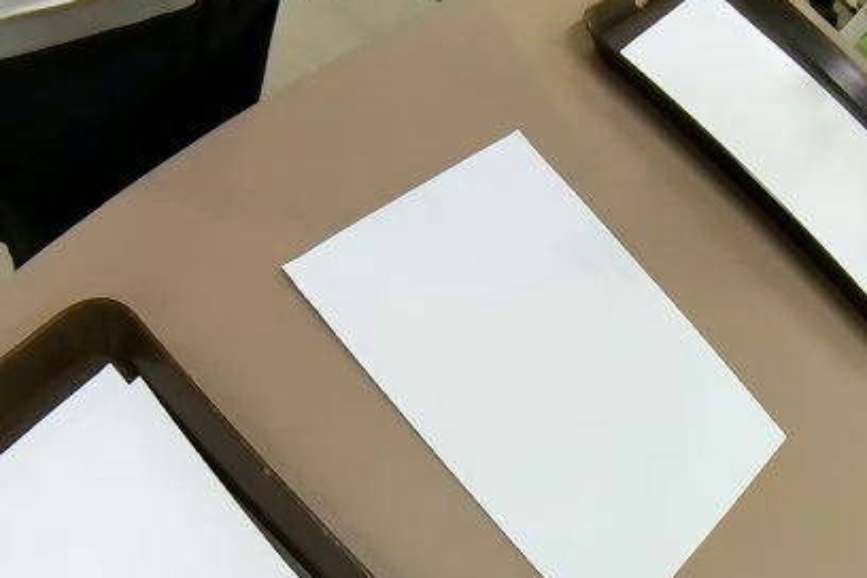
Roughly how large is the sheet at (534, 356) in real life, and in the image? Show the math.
True span ≈ 29.4 cm
Edges: (397, 199), (698, 543)
Span in the image = √((698 - 397)² + (543 - 199)²) = 457 px
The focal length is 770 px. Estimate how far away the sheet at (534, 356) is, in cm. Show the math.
Distance from the camera = focal length × true span / span in the image = 770 × 29.4 / 457 = 49.5 cm
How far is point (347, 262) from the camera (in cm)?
45.4
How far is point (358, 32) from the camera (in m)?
1.705
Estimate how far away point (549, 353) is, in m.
0.483
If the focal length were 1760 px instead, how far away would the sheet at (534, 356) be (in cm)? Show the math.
Distance from the camera = focal length × true span / span in the image = 1760 × 29.4 / 457 = 113.2 cm
